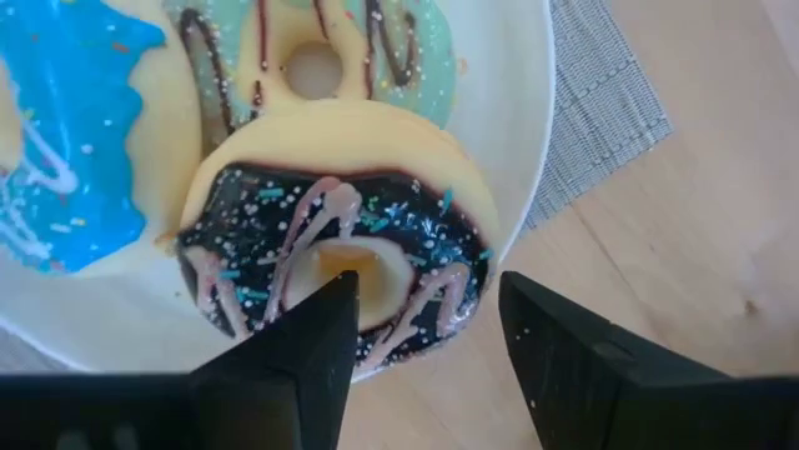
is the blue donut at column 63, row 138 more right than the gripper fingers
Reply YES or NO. NO.
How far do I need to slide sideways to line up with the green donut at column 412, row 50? 7 millimeters to the left, more or less.
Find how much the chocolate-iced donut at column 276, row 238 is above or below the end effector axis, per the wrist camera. Looks like 21 millimeters up.
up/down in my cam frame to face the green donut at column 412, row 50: Up, in the image.
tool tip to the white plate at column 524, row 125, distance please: roughly 65 millimeters
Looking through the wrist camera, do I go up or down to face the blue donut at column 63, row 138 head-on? Up, in its own frame.
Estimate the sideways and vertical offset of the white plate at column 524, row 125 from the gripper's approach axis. Go 31 millimeters to the right and 39 millimeters up.
